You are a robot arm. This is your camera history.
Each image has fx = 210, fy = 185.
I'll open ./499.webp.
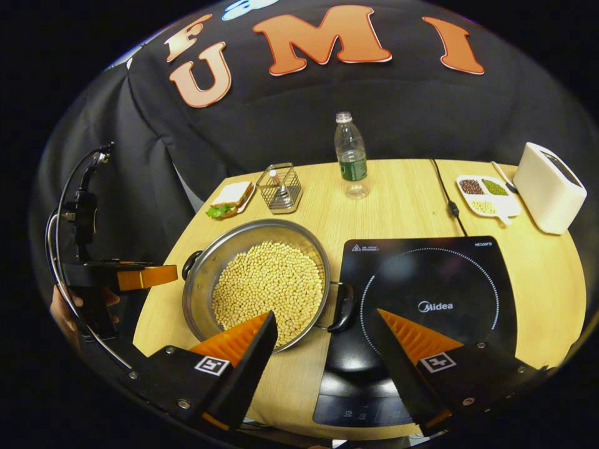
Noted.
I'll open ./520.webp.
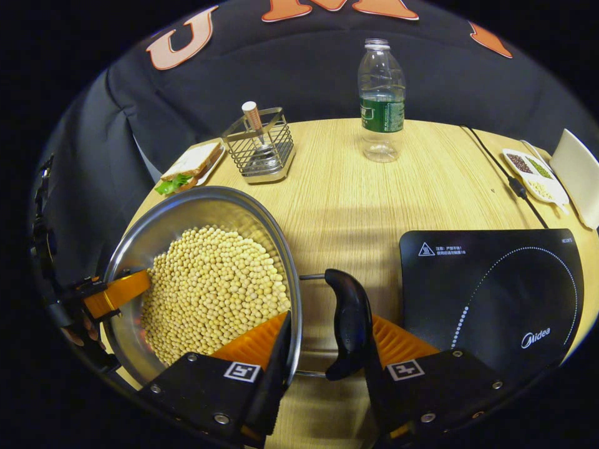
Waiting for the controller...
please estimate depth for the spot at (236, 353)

Approx. 7.6 centimetres.

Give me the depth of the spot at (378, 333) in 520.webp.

Approx. 8.9 centimetres.

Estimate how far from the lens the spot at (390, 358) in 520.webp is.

Approx. 6.3 centimetres.

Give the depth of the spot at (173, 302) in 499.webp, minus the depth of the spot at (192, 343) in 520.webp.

22.7 centimetres.

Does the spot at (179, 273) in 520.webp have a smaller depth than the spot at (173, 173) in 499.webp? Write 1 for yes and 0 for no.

1

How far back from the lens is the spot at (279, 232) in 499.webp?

Approx. 35.7 centimetres.

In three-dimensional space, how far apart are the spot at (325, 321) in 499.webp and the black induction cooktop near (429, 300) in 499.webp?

Approx. 15.2 centimetres.

